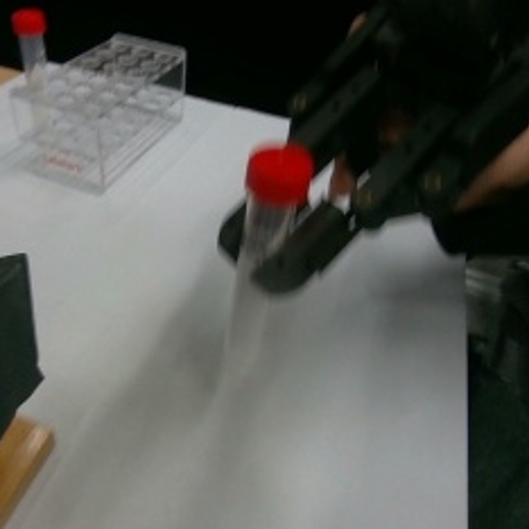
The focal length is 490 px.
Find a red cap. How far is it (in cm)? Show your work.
Position in the image: (281, 161)
Edge pixels: (247, 174), (313, 174)
Size in the image = 313 - 247 = 66 px
True size: about 2.1 cm
Depth = focal length * true size / size in the image = 490 * 2.1 / 66 = 15.6 cm
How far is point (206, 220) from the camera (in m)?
0.40
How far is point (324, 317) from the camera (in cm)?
32.6
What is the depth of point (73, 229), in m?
0.37
